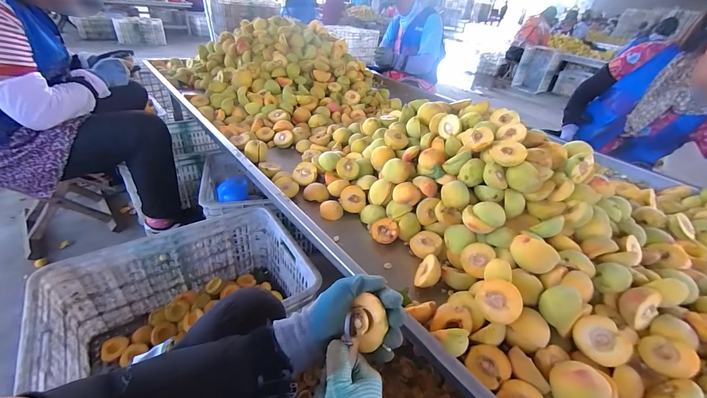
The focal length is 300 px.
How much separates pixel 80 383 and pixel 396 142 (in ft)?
2.21

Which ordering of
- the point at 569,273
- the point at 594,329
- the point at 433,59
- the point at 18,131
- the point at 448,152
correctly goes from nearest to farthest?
the point at 594,329 < the point at 569,273 < the point at 448,152 < the point at 18,131 < the point at 433,59

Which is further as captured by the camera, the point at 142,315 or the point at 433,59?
the point at 433,59

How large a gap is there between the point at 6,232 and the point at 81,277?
0.77 metres

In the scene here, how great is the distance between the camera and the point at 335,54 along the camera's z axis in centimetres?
136.4

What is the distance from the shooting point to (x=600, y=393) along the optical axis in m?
0.36

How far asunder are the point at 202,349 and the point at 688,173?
2.04 metres

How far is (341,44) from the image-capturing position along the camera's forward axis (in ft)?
4.58

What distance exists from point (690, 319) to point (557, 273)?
204mm

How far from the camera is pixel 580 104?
51.34 inches

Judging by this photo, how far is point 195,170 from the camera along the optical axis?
47.08 inches

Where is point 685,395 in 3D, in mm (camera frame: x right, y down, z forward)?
(414, 245, 375)

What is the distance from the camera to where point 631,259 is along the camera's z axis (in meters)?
0.51

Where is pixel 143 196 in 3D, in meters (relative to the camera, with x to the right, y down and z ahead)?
(-0.730, -0.008, 1.043)

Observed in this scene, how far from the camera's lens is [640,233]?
2.013ft

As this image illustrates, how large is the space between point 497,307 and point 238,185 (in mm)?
871

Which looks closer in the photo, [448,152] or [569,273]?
[569,273]

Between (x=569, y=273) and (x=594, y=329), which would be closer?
(x=594, y=329)

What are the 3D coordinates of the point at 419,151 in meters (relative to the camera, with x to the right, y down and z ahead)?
(0.155, -0.111, 0.703)

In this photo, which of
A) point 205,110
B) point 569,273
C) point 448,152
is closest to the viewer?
point 569,273

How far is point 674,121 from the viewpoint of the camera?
1089 mm

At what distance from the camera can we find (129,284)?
77.9 centimetres

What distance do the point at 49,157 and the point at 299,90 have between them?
0.81 meters
